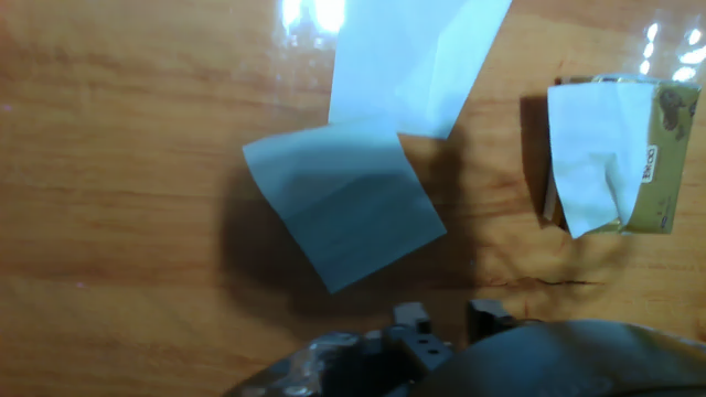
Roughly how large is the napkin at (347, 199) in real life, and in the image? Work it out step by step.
Physical span ≈ 13.2 cm
Opposite edges: (313, 129), (380, 267)
Span in pixels = √((380 - 313)² + (267 - 129)²) = 153 px
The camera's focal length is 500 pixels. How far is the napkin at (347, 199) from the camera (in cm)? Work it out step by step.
Distance = focal length × physical span / span in pixels = 500 × 13.2 / 153 = 43.1 cm
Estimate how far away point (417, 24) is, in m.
0.387
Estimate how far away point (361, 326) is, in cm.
45.1
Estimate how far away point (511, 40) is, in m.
0.397
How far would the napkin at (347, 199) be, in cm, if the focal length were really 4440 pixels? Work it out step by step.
Distance = focal length × physical span / span in pixels = 4440 × 13.2 / 153 = 383.1 cm
